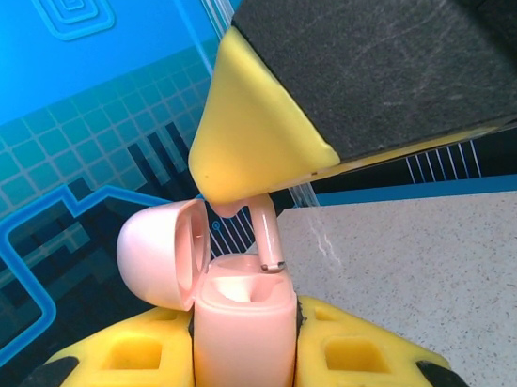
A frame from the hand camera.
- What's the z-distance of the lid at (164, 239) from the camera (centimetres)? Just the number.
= 7.7
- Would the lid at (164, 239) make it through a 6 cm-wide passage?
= Yes.
